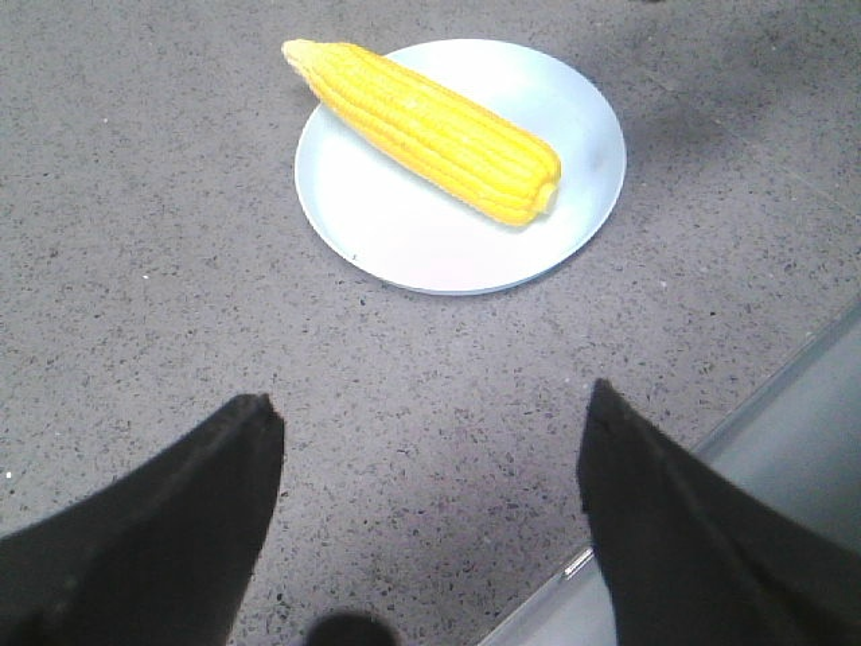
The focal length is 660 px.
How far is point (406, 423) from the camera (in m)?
0.311
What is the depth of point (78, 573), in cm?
6.5
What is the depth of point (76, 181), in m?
0.406
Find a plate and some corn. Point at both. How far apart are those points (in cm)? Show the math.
Plate: at (384, 218), depth ≈ 36.8 cm
Corn: at (450, 140), depth ≈ 33.5 cm
Gap in the image plane ≈ 5.1 cm
Depth gap = 36.8 - 33.5 = 3.3 cm
Total distance = sqrt(gap in the image plane^2 + depth gap^2) = sqrt(5.1^2 + 3.3^2) = 6.1 cm
